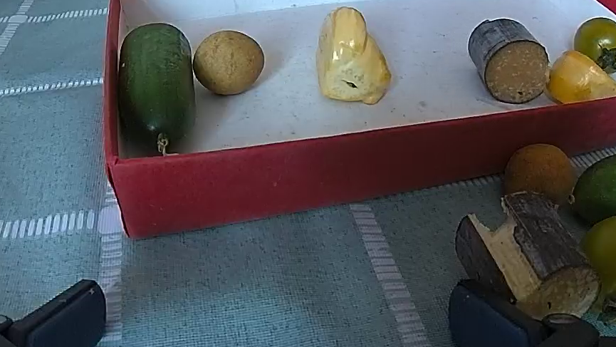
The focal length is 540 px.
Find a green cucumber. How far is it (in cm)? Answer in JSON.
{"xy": [157, 85], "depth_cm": 20.1}
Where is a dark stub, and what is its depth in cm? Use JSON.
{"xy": [509, 60], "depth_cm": 23.4}
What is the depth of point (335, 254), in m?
0.18
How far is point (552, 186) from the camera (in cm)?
17.7
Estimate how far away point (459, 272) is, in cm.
16.8
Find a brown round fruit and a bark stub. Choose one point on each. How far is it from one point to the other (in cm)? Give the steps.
Brown round fruit: pixel (228, 63), depth ≈ 23.3 cm
Bark stub: pixel (530, 256), depth ≈ 13.2 cm
Gap across the image ≈ 11.4 cm
Depth gap = 23.3 − 13.2 = 10.1 cm
Distance = √(gap across the image² + depth gap²) = √(11.4² + 10.1²) = 15.2 cm
